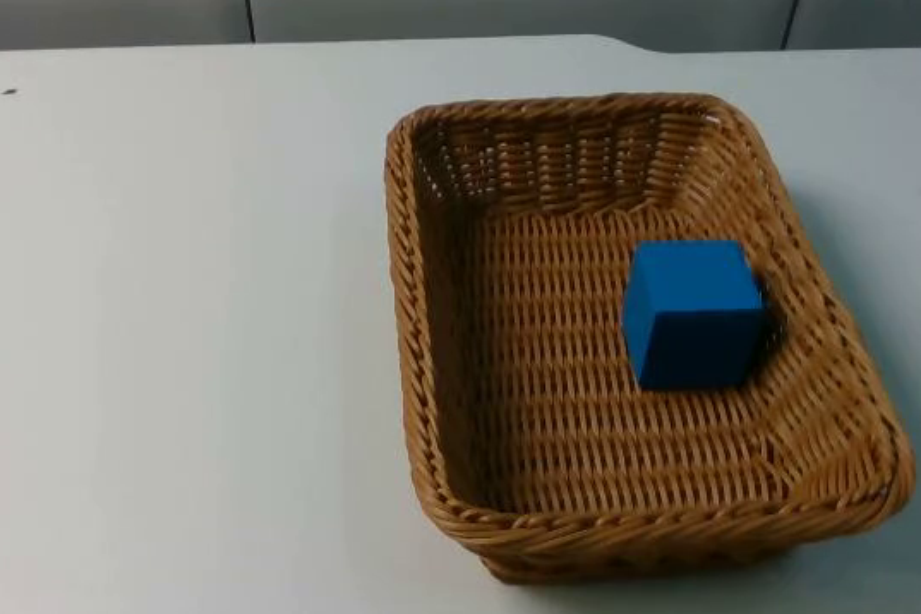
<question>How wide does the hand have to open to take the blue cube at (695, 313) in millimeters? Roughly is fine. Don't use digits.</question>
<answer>Seventy millimetres</answer>
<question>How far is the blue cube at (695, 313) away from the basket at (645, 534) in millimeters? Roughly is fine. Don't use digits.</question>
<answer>One hundred thirty millimetres</answer>
